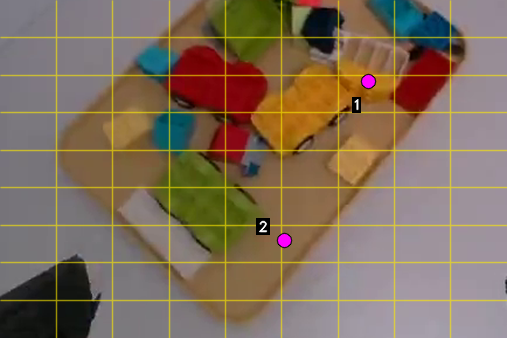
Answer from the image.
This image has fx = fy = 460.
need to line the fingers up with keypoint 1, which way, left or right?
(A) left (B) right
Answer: B
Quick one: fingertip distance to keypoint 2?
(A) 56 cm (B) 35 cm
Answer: B
